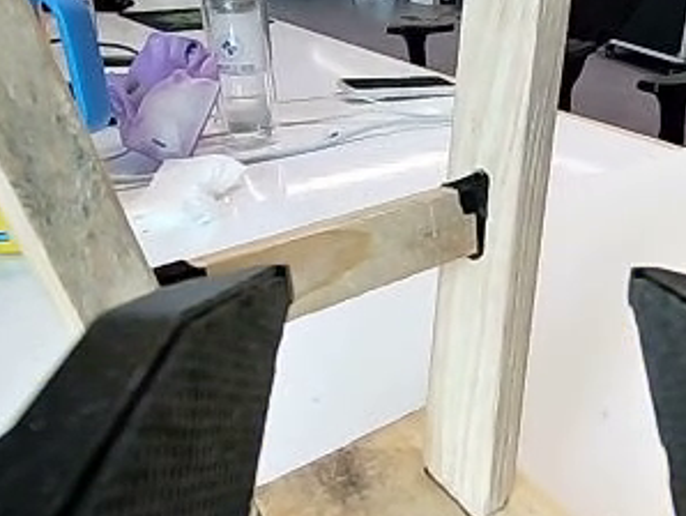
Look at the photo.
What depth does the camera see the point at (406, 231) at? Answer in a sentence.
That's 224 mm.
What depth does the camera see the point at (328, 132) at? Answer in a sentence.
That's 785 mm.
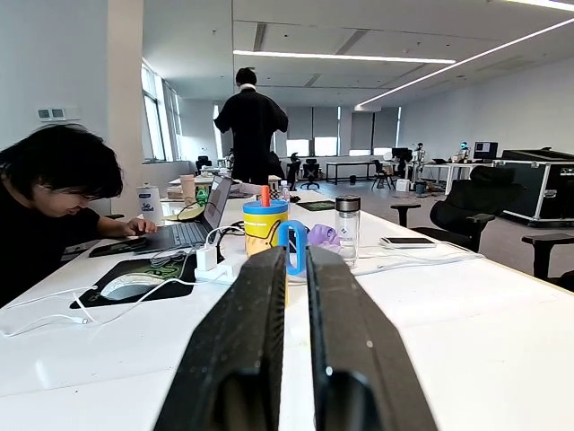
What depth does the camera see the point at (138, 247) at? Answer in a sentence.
That's 910 mm.
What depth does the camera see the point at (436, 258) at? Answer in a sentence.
That's 747 mm.
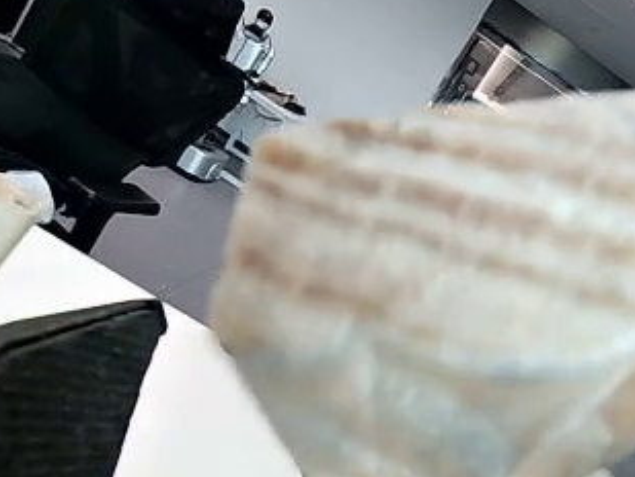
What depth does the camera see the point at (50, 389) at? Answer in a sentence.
That's 77 mm.
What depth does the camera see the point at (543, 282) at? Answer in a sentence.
That's 75 mm.
